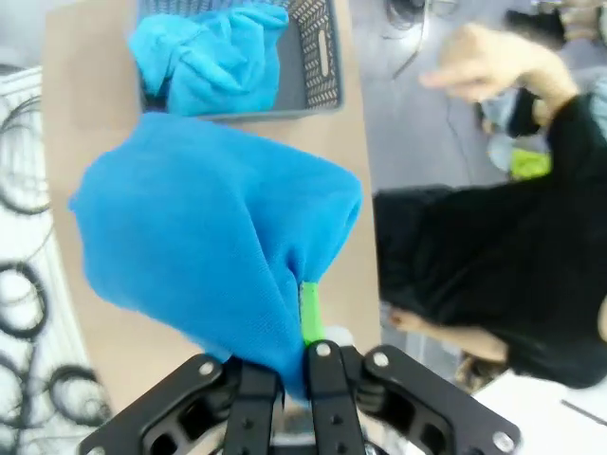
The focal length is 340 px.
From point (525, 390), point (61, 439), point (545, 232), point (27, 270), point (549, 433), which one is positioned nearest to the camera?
point (545, 232)

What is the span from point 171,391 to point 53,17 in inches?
26.22

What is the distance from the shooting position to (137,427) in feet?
0.235

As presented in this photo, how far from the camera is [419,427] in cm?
8.3

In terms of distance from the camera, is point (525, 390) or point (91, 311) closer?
point (91, 311)

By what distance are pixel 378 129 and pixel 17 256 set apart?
1.595 metres

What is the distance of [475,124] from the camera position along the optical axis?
76.35 inches

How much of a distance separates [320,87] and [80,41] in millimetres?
431

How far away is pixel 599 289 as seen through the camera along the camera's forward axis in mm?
405

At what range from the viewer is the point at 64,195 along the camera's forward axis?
0.469 meters

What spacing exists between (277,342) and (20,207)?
0.731 m

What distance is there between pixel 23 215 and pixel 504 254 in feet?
3.171

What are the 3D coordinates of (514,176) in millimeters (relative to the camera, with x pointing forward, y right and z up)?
(2146, 1506, 428)

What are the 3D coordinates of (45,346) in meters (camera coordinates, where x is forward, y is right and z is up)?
(0.592, -0.579, -0.247)

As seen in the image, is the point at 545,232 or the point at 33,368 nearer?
the point at 545,232

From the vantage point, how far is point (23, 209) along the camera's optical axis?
0.543m

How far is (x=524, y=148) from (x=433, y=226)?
200.7 centimetres

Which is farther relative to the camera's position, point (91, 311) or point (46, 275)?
point (46, 275)

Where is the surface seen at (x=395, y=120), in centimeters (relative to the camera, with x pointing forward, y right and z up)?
(169.8, 47.1, 60.2)

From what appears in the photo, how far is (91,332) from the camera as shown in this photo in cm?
51.3

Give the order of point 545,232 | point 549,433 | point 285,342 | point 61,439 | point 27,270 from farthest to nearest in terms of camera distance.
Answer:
1. point 549,433
2. point 61,439
3. point 27,270
4. point 545,232
5. point 285,342

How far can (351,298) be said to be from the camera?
0.701 metres

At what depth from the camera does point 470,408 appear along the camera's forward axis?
7.5 centimetres
